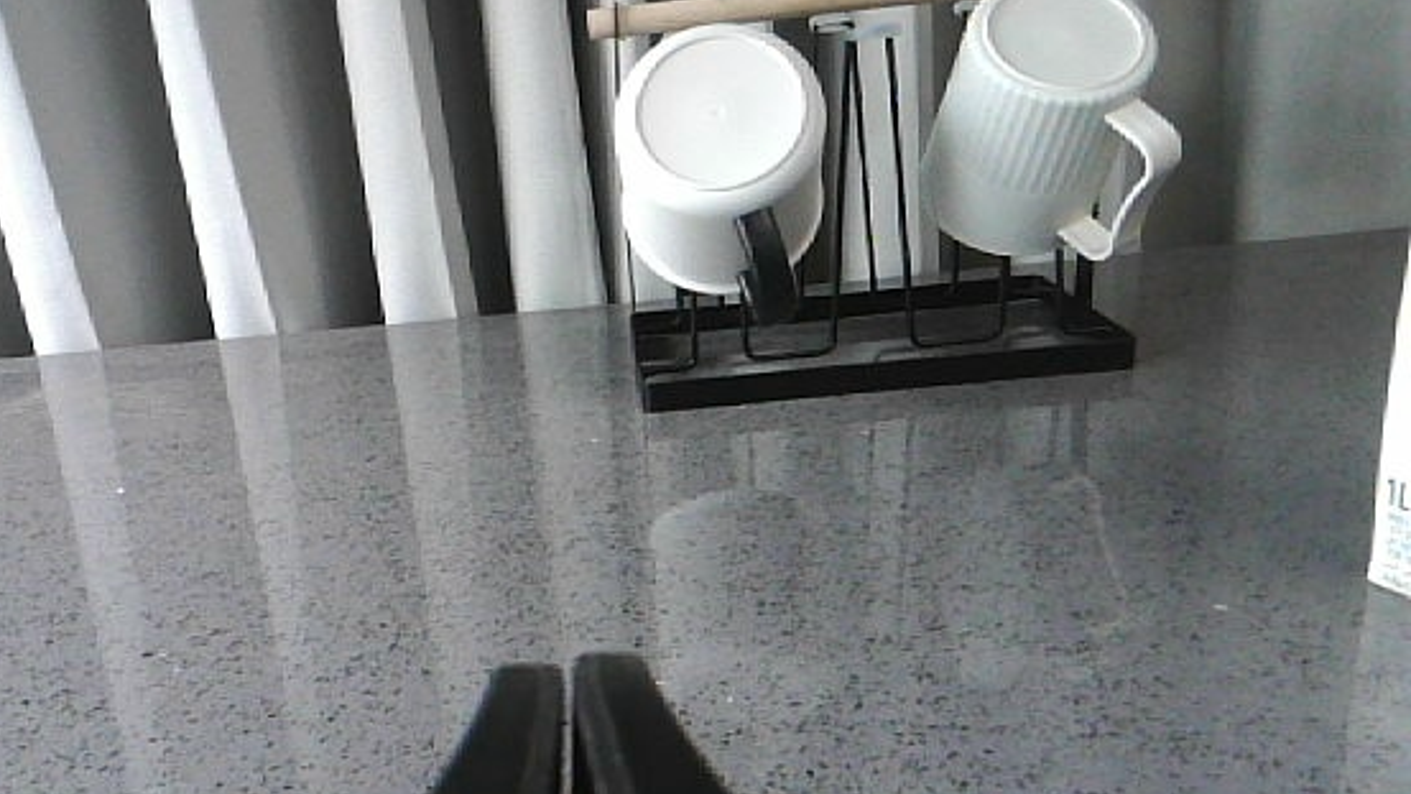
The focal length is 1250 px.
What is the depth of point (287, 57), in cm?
73.4
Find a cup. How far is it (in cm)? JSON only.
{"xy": [1039, 111], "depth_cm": 50.4}
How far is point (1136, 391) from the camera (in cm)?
53.5
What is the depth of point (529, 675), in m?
0.108
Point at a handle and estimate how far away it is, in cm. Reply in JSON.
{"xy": [766, 282], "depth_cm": 51.2}
